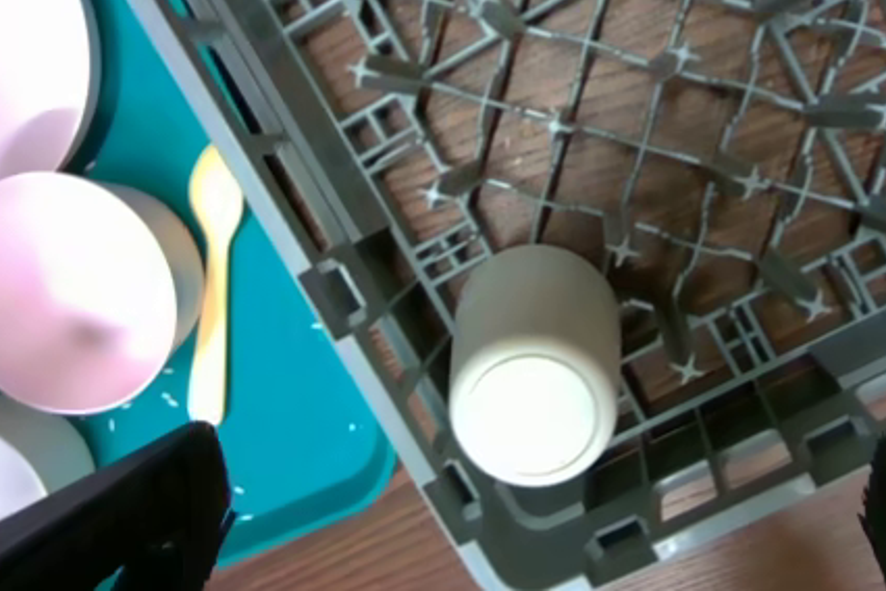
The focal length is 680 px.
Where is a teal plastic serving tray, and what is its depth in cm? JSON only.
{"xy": [308, 452], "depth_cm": 37.4}
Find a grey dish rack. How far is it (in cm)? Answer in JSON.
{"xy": [770, 410], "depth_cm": 29.8}
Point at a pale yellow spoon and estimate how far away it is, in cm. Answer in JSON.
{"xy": [215, 192], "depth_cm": 34.5}
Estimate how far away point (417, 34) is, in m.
0.328
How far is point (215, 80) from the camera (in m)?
0.255
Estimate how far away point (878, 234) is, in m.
0.313
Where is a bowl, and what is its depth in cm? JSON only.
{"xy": [73, 271], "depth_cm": 35.9}
